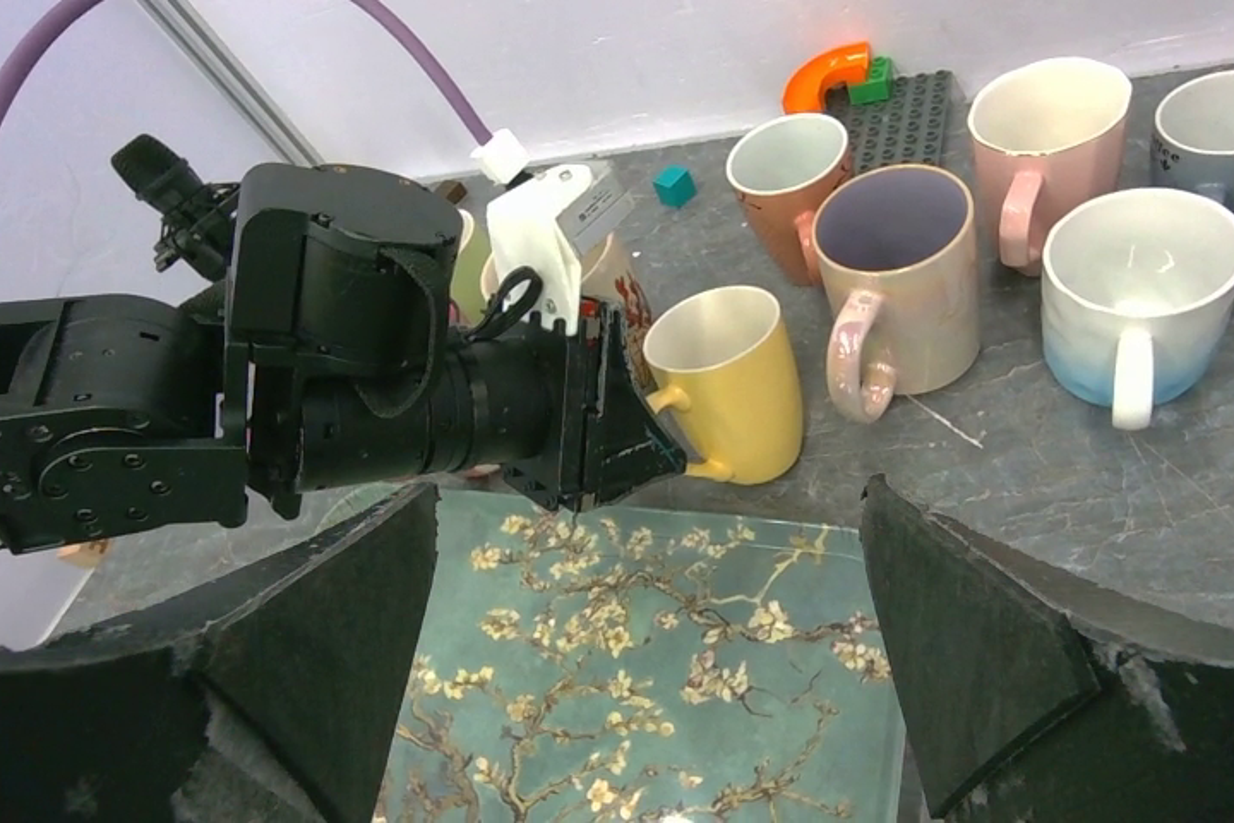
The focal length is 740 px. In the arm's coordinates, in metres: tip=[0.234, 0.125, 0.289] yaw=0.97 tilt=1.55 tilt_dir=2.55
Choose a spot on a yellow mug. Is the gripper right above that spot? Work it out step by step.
Yellow mug: at (727, 326)
Going straight down, the gripper lands at: (866, 778)
Offset right in the image ≈ -0.028 m
Offset up in the image ≈ 0.226 m
Image right, in the arm's axes = (cos(yaw), sin(yaw)) = (cos(0.97), sin(0.97)) = (0.565, 0.825)
Image up, in the arm's axes = (-sin(yaw), cos(yaw)) = (-0.825, 0.565)
Move = offset right × image right + offset up × image up = -0.028 × (0.565, 0.825) + 0.226 × (-0.825, 0.565) = (-0.202, 0.105) m
Goal = tip + move = (0.234, 0.125) + (-0.202, 0.105) = (0.032, 0.230) m
Length of the move = √((-0.202)² + 0.105²) = 0.228 m
Lined up (within 0.02 m)? 0.228 ≥ 0.02, so no
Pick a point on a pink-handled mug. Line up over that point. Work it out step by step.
Pink-handled mug: at (893, 235)
Going straight down, the gripper lands at: (866, 778)
Offset right in the image ≈ 0.076 m
Offset up in the image ≈ 0.274 m
Image right, in the arm's axes = (cos(yaw), sin(yaw)) = (cos(0.97), sin(0.97)) = (0.565, 0.825)
Image up, in the arm's axes = (-sin(yaw), cos(yaw)) = (-0.825, 0.565)
Move = offset right × image right + offset up × image up = 0.076 × (0.565, 0.825) + 0.274 × (-0.825, 0.565) = (-0.183, 0.218) m
Goal = tip + move = (0.234, 0.125) + (-0.183, 0.218) = (0.051, 0.343) m
Length of the move = √((-0.183)² + 0.218²) = 0.285 m
Lined up already (within 0.02 m)? 0.285 ≥ 0.02, so no
